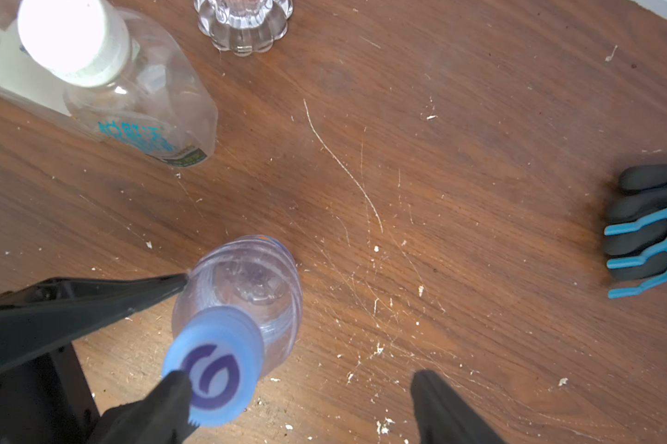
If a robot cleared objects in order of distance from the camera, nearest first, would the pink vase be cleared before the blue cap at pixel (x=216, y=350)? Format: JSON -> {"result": "no"}
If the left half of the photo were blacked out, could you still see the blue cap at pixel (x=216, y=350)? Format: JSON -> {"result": "no"}
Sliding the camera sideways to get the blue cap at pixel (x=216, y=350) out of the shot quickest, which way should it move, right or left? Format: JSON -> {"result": "right"}
